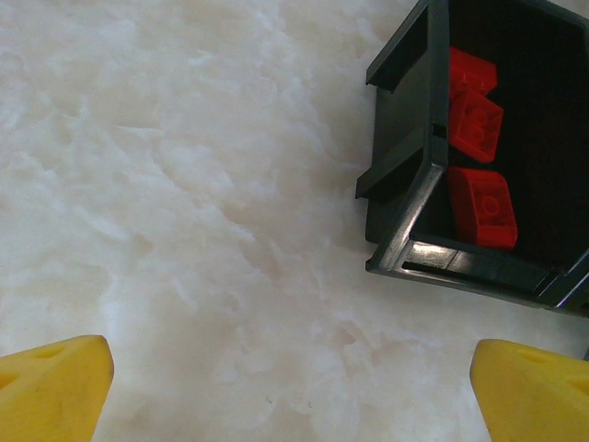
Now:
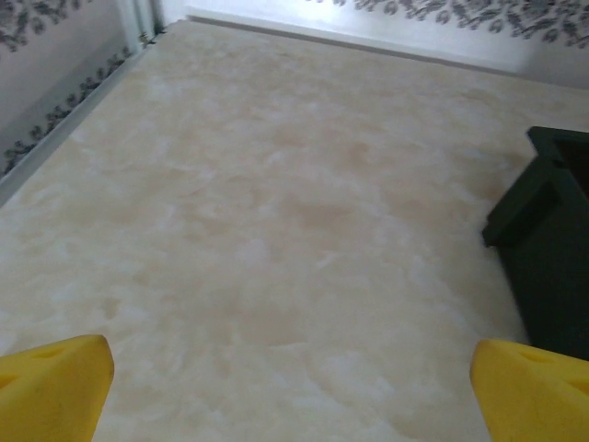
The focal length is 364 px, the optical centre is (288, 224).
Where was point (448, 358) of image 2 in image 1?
[292, 170]
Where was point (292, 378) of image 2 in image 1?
[134, 156]
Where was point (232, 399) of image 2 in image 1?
[66, 163]
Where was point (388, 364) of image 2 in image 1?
[234, 163]
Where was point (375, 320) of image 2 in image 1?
[234, 125]
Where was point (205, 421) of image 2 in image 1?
[34, 176]
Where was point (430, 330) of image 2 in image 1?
[284, 144]
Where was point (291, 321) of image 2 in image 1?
[145, 107]
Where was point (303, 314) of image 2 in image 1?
[160, 103]
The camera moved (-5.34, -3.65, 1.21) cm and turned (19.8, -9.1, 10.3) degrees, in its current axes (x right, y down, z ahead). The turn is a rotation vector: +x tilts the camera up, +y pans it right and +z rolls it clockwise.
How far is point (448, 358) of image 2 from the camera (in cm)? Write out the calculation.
In image 1: (292, 170)
Lens distortion: small
With the camera's turn undone = (292, 170) rotated by (-19.8, 9.1, -10.3) degrees = (353, 292)
Shift in x = 353 - 448 = -95 px
Pixels from centre = 353 - 288 = 65 px
Depth = (focal length * move right - pixels from centre * move ahead) / shift = (364 * (-5.34) - 65 * 1.21) / (-95) = (-1943.76 - 78.65) / (-95) = -2022.41 / (-95) = 21.3 cm
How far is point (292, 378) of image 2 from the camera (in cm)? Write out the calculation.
In image 1: (134, 156)
Lens distortion: small
With the camera's turn undone = (134, 156) rotated by (-19.8, 9.1, -10.3) degrees = (200, 305)
Shift in x = 200 - 292 = -92 px
Pixels from centre = 200 - 288 = -88 px
Depth = (focal length * move right - pixels from centre * move ahead) / shift = (364 * (-5.34) - (-88) * 1.21) / (-92) = (-1943.76 - (-106.48)) / (-92) = -1837.28 / (-92) = 20.0 cm
